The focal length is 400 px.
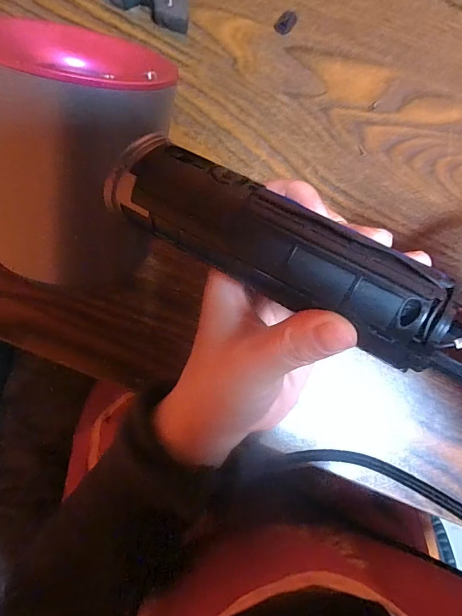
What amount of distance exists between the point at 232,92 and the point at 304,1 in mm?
82

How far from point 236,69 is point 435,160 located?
0.145 m

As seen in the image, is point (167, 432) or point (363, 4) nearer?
point (167, 432)

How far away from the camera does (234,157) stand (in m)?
0.253

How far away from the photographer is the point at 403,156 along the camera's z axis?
0.259 meters

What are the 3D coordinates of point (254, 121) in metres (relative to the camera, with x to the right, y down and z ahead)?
(0.016, -0.122, 0.252)

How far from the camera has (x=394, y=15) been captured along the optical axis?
260mm

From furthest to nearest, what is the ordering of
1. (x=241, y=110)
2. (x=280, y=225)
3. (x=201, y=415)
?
(x=241, y=110) → (x=201, y=415) → (x=280, y=225)

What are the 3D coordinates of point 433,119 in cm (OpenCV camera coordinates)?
(13.6, -12.6, 26.1)

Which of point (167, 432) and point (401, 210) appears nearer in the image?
point (167, 432)

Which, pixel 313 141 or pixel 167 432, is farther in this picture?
pixel 313 141

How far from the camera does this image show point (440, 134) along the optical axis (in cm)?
26.1

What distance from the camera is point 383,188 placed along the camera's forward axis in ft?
0.847

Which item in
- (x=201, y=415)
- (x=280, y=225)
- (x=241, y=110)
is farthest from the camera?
(x=241, y=110)

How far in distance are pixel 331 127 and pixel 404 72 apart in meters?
0.064

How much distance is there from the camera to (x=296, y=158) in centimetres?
25.4

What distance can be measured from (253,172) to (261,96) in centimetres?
5.1

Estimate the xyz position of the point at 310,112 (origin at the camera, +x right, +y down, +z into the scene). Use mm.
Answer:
(52, -129, 255)

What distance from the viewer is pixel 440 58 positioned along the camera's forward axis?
10.37 inches

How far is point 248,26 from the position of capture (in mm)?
253

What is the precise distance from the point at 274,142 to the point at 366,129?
0.063m

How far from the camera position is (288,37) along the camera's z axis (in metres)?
0.255

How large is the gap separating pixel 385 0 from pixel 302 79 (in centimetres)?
8.2
